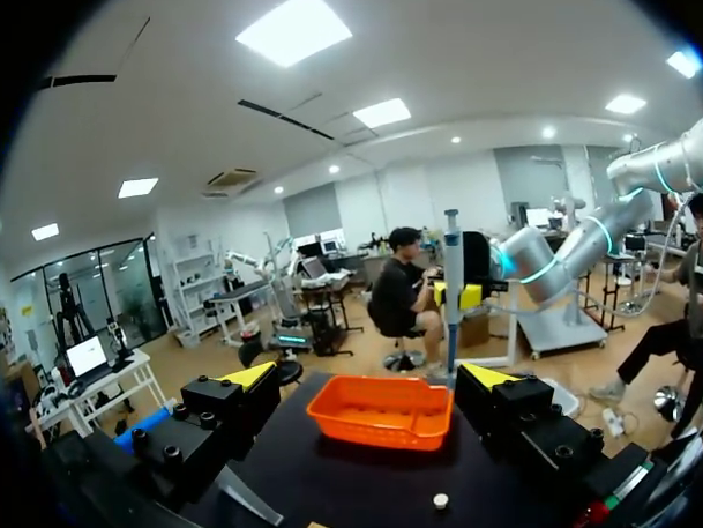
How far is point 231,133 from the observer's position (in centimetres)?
224.8

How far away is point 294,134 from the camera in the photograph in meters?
2.816

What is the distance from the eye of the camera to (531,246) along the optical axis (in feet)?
1.296

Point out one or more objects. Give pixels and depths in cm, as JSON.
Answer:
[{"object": "tray", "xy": [383, 408], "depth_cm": 52.5}]

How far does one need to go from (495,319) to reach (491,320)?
0.063m

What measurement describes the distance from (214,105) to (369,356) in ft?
9.260

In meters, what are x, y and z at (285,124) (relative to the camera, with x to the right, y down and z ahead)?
(-0.779, -1.627, 2.449)

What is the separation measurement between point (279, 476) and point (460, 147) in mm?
5109

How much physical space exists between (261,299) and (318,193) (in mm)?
2908

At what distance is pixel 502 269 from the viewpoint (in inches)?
17.85

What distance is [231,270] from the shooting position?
8.997 ft

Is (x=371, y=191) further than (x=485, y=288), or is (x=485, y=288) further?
(x=371, y=191)

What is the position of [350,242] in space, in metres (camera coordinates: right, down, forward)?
(-0.028, -0.518, 5.801)

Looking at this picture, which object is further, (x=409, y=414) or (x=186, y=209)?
(x=186, y=209)

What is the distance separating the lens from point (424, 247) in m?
3.787

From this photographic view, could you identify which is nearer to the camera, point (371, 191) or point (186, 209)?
point (186, 209)

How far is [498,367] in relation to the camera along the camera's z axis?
156.6 cm

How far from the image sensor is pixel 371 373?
197.1cm
